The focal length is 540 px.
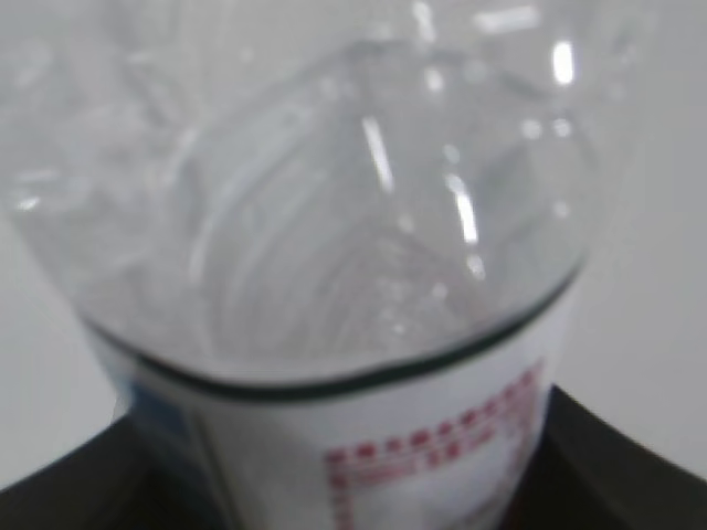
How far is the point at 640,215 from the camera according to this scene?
307 millimetres

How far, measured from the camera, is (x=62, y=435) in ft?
1.119

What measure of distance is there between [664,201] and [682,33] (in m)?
0.119

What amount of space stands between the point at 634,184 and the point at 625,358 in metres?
0.100

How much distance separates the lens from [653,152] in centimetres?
31.8

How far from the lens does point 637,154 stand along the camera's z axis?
0.321m

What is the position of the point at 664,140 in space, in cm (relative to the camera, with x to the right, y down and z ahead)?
(18.1, -6.1, 32.0)

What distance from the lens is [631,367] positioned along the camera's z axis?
0.282m

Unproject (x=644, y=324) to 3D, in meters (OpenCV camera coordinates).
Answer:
(0.152, 0.042, 0.287)

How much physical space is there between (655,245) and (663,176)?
0.143 ft

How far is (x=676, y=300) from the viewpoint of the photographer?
28.3 centimetres

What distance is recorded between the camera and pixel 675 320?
0.281 meters

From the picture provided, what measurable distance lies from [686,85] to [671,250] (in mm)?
108

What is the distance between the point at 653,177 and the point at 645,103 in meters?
0.052

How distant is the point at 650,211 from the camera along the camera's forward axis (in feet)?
1.006

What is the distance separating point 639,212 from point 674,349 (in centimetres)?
7.8

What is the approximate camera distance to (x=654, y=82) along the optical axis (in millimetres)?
334

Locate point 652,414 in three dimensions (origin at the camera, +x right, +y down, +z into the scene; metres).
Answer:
(0.147, 0.085, 0.272)
